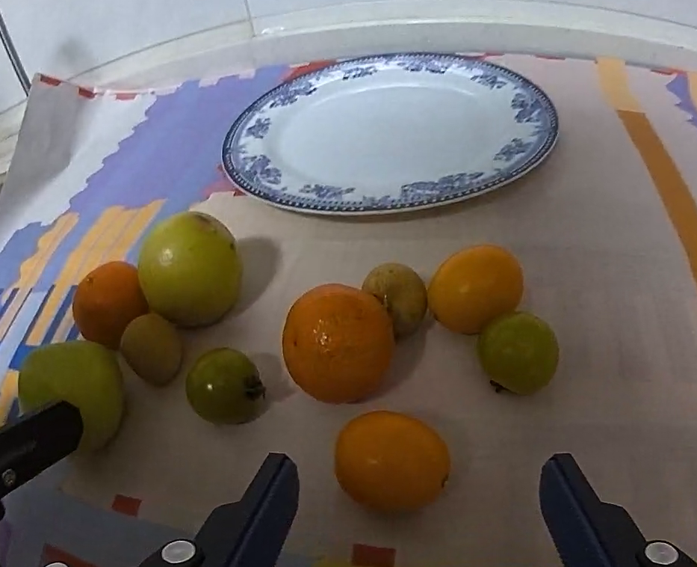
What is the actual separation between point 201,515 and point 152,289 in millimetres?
96

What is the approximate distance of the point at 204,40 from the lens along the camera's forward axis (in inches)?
15.87

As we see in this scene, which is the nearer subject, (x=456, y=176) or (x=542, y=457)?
(x=542, y=457)

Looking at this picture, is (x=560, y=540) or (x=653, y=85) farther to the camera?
(x=653, y=85)

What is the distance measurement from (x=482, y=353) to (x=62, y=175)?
0.43m

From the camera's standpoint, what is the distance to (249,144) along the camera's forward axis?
0.29m

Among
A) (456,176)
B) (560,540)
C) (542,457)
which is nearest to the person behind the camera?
(560,540)

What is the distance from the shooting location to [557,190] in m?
0.23

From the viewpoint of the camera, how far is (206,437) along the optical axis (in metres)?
0.17

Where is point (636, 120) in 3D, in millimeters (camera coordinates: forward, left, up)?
(273, -203, 127)

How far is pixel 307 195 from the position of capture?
0.24 m

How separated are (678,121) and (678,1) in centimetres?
12.9

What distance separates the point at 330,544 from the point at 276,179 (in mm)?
195

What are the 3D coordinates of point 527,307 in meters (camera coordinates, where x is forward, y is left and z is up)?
(0.180, -0.073, -0.009)

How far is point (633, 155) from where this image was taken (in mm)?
243

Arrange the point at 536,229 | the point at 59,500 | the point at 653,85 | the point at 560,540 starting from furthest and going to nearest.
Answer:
the point at 653,85, the point at 536,229, the point at 59,500, the point at 560,540

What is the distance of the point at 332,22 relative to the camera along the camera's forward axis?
1.222 feet

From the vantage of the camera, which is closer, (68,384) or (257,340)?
(68,384)

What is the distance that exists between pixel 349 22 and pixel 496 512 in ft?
1.30

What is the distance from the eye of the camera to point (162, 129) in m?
0.38

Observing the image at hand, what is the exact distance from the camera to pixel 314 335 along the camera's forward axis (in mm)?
149

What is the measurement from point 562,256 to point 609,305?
33 mm

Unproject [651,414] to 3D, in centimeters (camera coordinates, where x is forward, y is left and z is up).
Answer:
(13.6, -11.0, -4.6)
